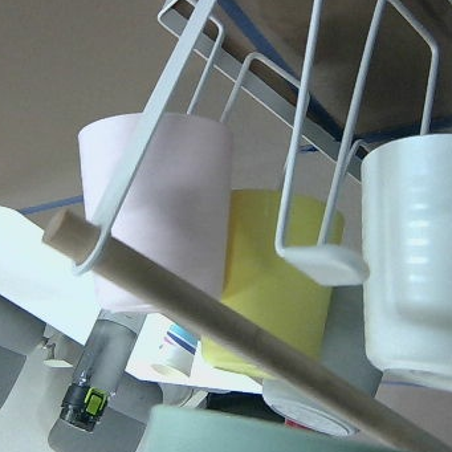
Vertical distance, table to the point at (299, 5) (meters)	0.000
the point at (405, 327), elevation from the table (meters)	0.153
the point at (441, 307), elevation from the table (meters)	0.145
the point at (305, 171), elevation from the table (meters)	0.000
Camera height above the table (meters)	0.242
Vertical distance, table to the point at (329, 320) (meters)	0.119
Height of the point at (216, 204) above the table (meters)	0.109
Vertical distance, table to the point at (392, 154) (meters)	0.091
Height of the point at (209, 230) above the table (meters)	0.122
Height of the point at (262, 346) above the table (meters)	0.169
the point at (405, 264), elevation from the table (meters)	0.132
